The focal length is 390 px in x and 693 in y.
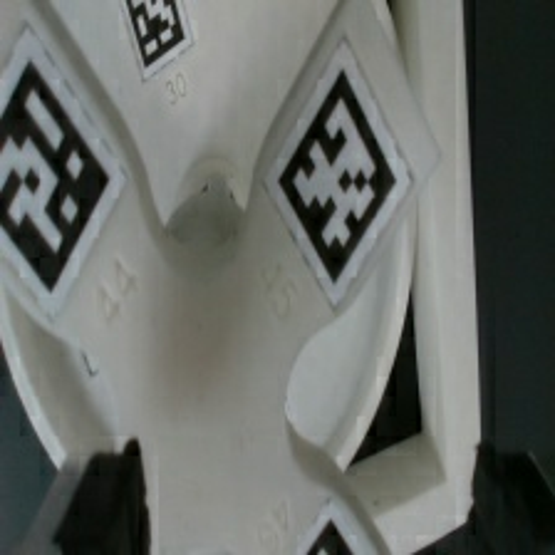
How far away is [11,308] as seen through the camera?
0.181 meters

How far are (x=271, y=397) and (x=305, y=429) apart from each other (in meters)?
0.136

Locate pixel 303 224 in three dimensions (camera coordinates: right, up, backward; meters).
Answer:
(0.005, 0.006, -0.089)

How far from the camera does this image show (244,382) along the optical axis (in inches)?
3.70

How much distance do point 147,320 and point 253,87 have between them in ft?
0.389

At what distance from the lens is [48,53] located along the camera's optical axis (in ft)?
0.258

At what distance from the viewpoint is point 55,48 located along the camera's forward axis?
0.079m

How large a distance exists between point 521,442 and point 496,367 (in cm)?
3.8

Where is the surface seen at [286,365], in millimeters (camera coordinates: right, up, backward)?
(1, -13, -94)

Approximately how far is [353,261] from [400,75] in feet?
0.082

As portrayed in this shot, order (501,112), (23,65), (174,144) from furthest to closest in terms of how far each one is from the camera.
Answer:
(501,112) > (174,144) > (23,65)

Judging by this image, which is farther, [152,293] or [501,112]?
[501,112]

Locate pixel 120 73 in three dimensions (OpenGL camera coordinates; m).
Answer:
(-0.075, 0.052, -0.182)

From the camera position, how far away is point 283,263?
0.090 metres

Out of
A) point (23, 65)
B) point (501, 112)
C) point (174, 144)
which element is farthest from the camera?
point (501, 112)

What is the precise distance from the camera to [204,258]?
0.093m

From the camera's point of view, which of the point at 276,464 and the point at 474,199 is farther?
the point at 474,199

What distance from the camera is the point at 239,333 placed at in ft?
0.302

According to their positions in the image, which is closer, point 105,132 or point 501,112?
point 105,132

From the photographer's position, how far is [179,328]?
0.090 meters

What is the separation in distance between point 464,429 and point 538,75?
0.115 m

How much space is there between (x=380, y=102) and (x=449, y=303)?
133 mm

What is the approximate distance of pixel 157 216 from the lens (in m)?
0.090
